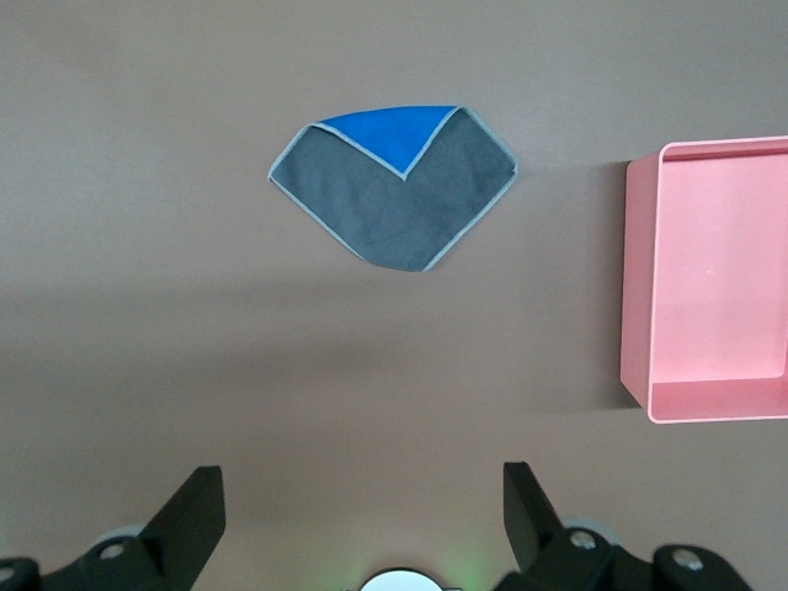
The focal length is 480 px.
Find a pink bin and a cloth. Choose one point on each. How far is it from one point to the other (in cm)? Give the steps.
Pink bin: pixel (704, 331), depth ≈ 63.6 cm
Cloth: pixel (398, 179), depth ≈ 61.5 cm
Offset in the image plane ≈ 45.8 cm
Depth offset = 63.6 - 61.5 = 2.1 cm
Distance = √(offset in the image plane² + depth offset²) = √(45.8² + 2.1²) = 45.8 cm
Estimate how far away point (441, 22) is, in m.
0.578
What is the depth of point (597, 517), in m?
0.696
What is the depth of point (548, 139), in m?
0.599
